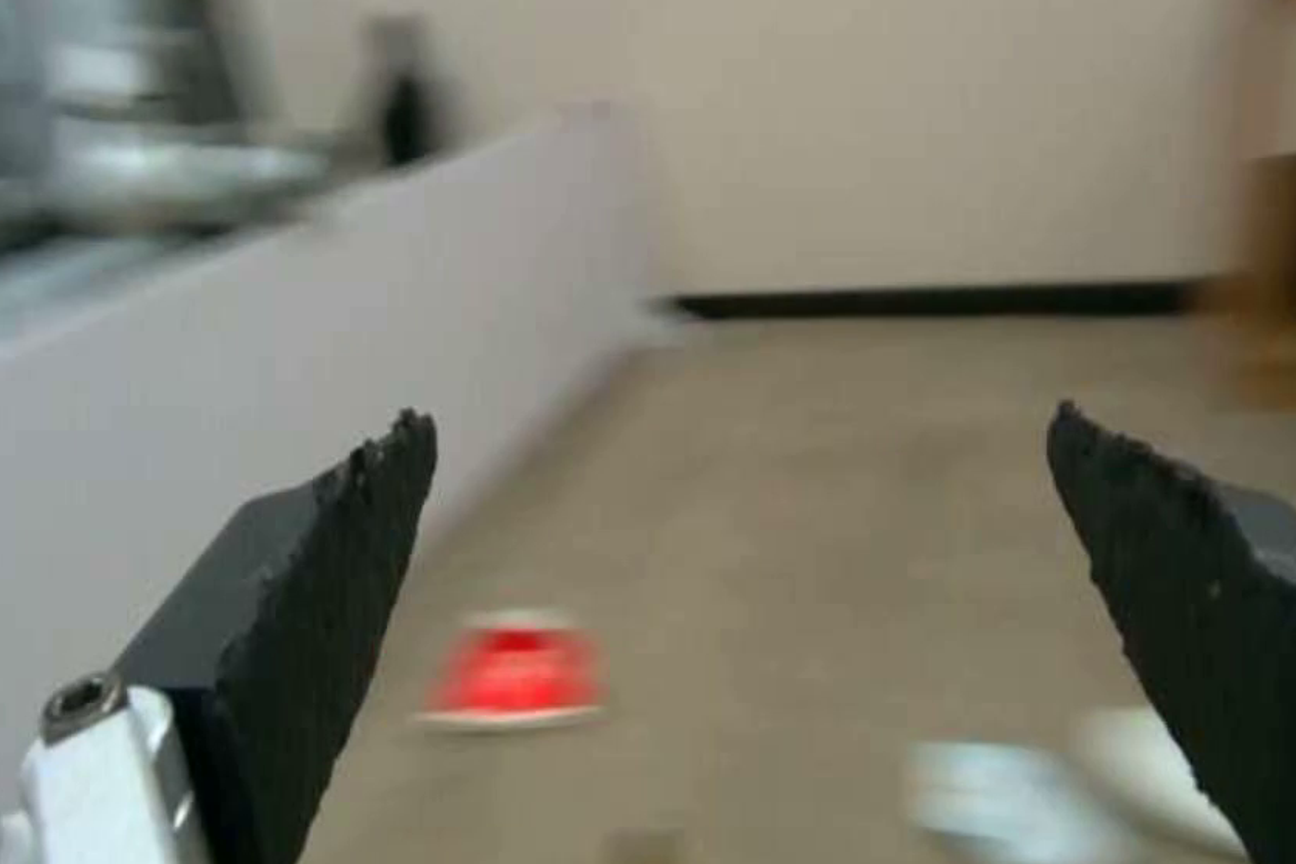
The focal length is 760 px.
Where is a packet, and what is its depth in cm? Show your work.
Position in the image: (516, 671)
Edges: (442, 668), (600, 668)
Apparent size = 600 - 442 = 158 px
Real size ≈ 18.5 cm
Distance from the camera = focal length × real size / apparent size = 760 × 18.5 / 158 = 89.0 cm
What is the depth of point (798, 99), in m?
1.535
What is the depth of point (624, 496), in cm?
122.0
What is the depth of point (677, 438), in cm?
134.1
